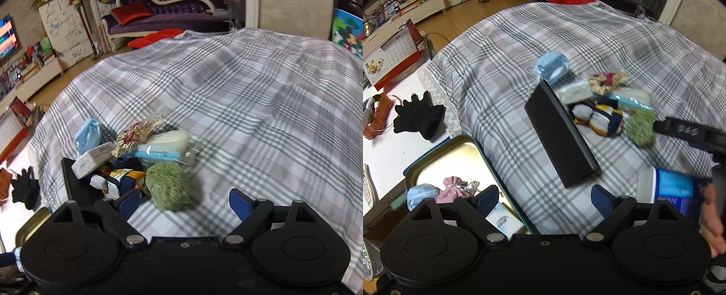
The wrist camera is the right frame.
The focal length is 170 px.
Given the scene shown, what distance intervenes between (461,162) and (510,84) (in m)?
0.19

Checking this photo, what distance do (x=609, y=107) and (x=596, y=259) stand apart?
0.26 meters

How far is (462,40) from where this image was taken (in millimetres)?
398

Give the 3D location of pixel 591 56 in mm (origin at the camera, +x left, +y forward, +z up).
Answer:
(-108, 350, 217)

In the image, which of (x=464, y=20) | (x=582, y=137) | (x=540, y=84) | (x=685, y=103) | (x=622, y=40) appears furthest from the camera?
(x=464, y=20)

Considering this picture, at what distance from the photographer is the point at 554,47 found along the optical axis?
1.176ft

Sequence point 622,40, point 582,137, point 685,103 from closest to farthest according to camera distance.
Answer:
1. point 582,137
2. point 685,103
3. point 622,40

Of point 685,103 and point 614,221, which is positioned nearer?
point 614,221

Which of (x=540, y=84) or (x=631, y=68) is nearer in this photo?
(x=540, y=84)

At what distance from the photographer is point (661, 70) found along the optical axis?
377mm

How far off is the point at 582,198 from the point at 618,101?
178 mm

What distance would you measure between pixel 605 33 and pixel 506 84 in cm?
31.4

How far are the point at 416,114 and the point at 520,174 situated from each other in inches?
13.95

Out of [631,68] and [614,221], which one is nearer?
[614,221]

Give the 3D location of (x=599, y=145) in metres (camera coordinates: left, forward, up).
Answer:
(-0.090, 0.277, 0.005)

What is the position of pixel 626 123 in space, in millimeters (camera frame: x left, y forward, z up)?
(-150, 292, 46)

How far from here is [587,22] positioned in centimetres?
40.2

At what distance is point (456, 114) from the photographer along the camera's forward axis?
38.1 centimetres

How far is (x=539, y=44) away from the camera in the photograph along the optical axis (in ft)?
1.21

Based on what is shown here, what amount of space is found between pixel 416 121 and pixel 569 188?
0.42 metres

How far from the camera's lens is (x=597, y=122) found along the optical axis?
260 mm

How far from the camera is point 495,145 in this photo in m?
0.30

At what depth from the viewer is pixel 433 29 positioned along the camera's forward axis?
3.852ft
